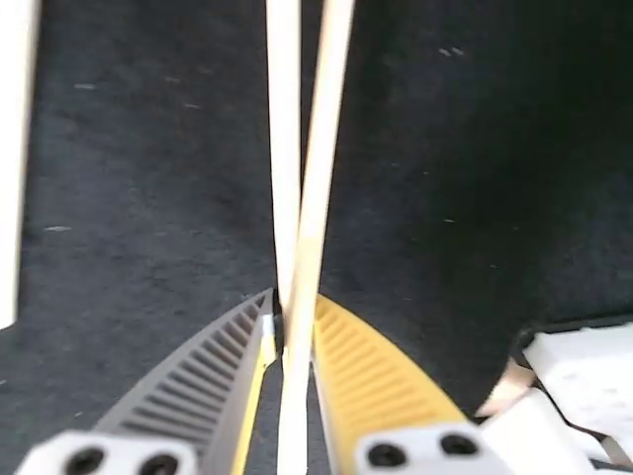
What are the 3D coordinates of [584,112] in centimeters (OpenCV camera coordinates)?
(7.5, -3.2, 12.1)

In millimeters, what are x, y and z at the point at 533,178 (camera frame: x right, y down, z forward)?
(65, -15, 129)

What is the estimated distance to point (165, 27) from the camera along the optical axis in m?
0.110

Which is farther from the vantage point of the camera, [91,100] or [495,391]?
[495,391]

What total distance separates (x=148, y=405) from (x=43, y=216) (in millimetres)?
77

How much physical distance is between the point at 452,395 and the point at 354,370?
0.089 meters

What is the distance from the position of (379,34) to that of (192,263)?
3.30 inches

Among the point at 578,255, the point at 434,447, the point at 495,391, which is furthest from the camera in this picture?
the point at 495,391

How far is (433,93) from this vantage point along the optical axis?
0.388 ft

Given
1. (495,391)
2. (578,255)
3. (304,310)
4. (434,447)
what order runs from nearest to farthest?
(434,447) → (304,310) → (578,255) → (495,391)

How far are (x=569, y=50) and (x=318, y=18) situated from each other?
2.52 inches

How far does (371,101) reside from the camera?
0.119 metres

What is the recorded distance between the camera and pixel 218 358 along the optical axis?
0.095 m

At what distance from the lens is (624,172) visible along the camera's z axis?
0.424ft

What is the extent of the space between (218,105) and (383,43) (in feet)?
0.147

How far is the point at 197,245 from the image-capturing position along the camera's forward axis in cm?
13.6

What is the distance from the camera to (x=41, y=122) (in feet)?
0.391

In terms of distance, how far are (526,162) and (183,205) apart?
9.8 cm

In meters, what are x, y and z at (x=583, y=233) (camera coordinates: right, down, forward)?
(0.084, 0.000, 0.138)

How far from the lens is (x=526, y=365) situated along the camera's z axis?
0.528 feet

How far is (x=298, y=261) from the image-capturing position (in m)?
0.112

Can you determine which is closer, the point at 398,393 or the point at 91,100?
the point at 398,393

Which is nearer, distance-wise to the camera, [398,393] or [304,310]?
[398,393]
